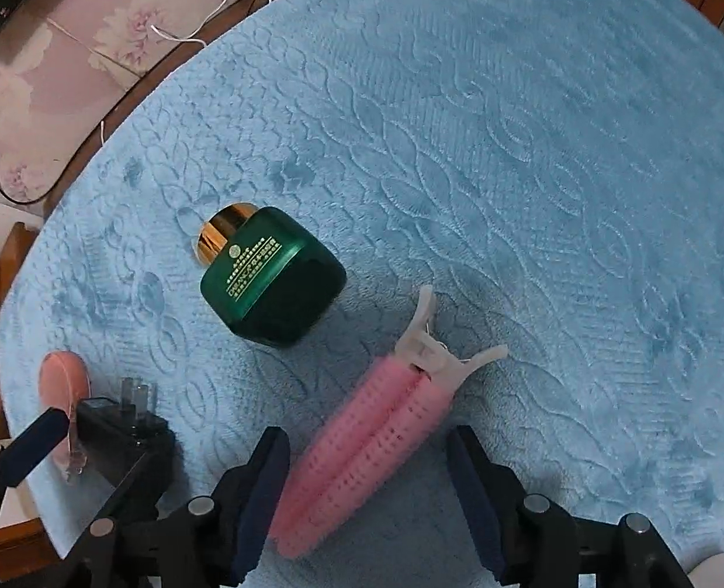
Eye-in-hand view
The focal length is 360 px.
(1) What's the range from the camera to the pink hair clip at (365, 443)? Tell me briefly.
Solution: 3.9 inches or so.
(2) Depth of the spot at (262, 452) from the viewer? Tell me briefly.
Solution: The spot at (262, 452) sits about 3.7 inches away.
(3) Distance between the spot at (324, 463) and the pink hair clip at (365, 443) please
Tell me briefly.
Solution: Best guess: 0.6 inches.
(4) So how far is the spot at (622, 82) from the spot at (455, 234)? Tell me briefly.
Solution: That's roughly 4.9 inches.
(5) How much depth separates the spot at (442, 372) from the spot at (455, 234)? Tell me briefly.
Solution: That's about 1.1 inches.
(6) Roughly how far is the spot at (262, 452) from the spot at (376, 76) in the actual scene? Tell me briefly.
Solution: My estimate is 6.3 inches.
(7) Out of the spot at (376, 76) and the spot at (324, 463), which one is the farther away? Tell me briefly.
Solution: Farther: the spot at (376, 76)
